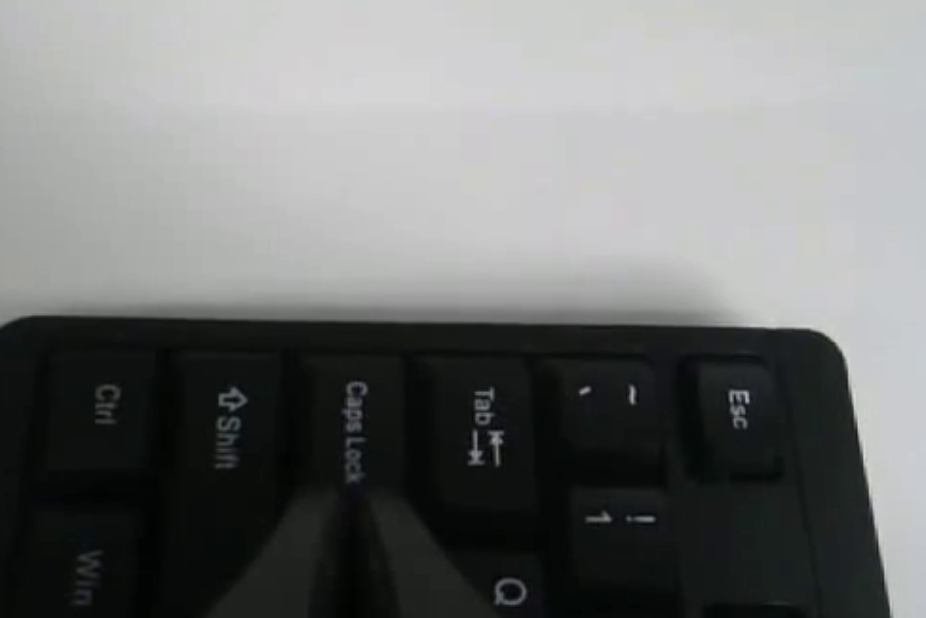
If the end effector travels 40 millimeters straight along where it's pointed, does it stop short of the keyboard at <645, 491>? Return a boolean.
False
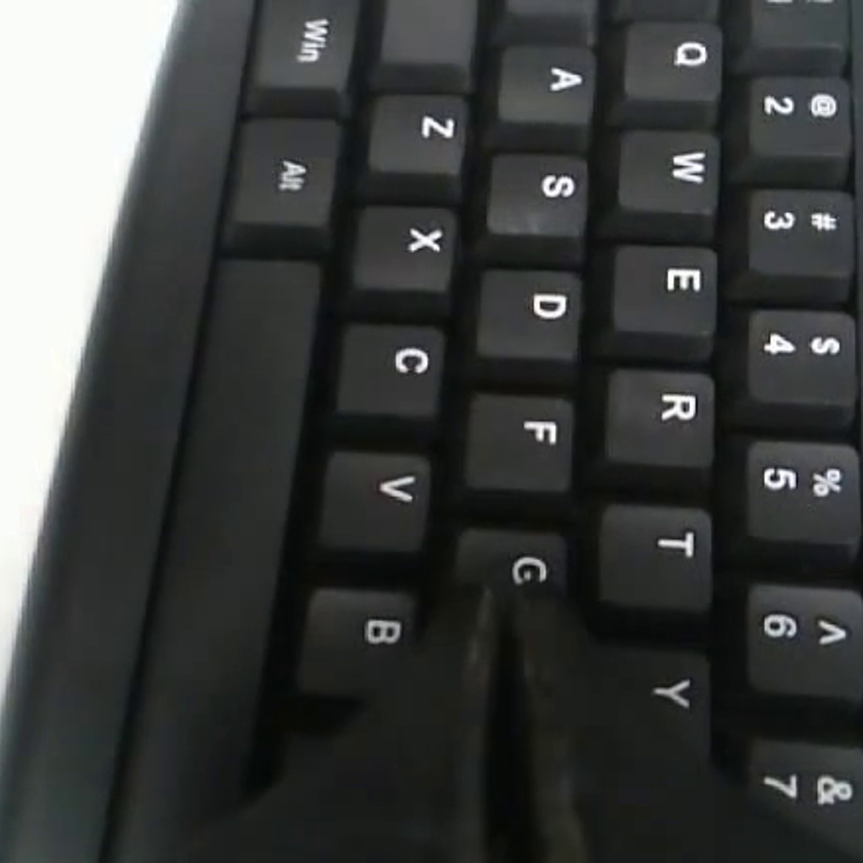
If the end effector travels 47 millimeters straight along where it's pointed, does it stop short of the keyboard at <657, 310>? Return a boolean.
False
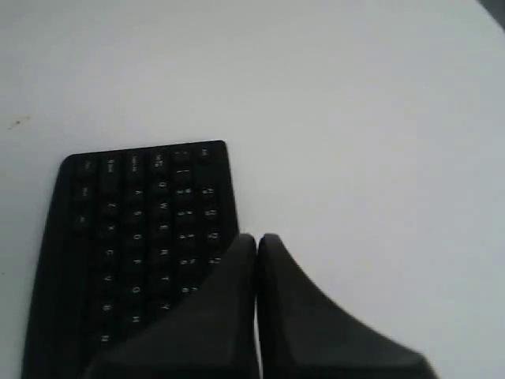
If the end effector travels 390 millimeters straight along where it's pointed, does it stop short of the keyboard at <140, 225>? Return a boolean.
False
